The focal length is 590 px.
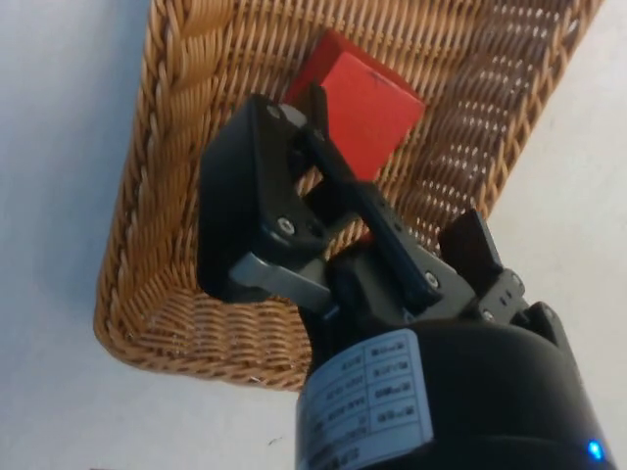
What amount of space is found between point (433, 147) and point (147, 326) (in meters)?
0.20

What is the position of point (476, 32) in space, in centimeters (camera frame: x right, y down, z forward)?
(8.6, -11.3, 32.0)

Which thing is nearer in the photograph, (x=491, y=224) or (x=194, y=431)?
(x=491, y=224)

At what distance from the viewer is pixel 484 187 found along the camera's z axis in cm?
31.1

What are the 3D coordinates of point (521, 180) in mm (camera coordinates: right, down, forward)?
(134, -42, 389)

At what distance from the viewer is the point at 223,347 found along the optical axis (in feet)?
1.19

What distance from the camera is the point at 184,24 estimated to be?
10.26 inches

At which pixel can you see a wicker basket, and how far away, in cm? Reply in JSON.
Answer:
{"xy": [147, 244], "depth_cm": 32.3}

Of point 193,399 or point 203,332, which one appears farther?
point 193,399

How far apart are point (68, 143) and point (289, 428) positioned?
276 millimetres

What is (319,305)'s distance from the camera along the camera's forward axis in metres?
0.15

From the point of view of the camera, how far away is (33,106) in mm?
321

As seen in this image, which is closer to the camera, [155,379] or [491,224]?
[491,224]

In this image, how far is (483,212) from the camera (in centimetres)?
31.8

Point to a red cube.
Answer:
(367, 97)

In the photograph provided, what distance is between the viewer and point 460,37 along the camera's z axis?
1.057 ft

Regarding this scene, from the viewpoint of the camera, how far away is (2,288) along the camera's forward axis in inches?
14.76

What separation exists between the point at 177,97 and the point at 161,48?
0.03 m

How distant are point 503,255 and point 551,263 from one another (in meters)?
0.04
